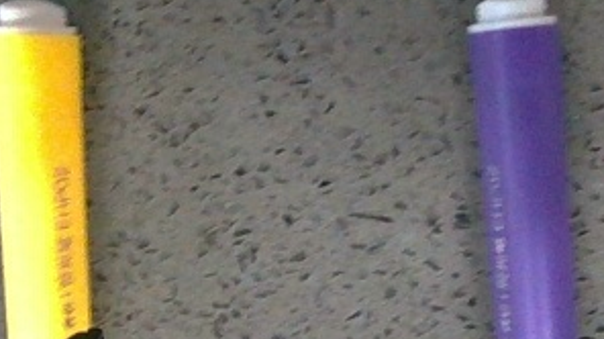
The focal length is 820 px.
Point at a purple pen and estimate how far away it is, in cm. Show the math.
Location: (527, 303)
Opposite edges: (494, 335), (575, 329)
Span in pixels = √((575 − 494)² + (335 − 329)²) = 81 px
True span ≈ 1.4 cm
Distance from the camera = focal length × true span / span in pixels = 820 × 1.4 / 81 = 14.2 cm
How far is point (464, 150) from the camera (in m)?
0.151
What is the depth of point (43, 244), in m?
0.145
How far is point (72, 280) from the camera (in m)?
0.149
